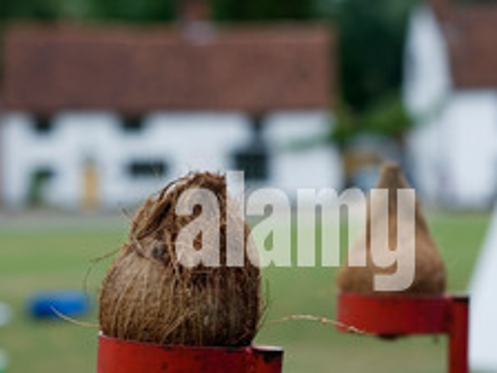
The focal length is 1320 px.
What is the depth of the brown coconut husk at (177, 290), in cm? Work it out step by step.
Edge pixels: (199, 171), (199, 347)
Actual size ≈ 31.6 cm
Size in the image = 347 - 171 = 176 px
Depth = focal length · actual size / size in the image = 1320 · 31.6 / 176 = 237.0 cm
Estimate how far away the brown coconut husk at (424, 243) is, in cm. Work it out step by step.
Edge pixels: (389, 161), (389, 293)
Actual size ≈ 33.6 cm
Size in the image = 293 - 161 = 132 px
Depth = focal length · actual size / size in the image = 1320 · 33.6 / 132 = 336.0 cm
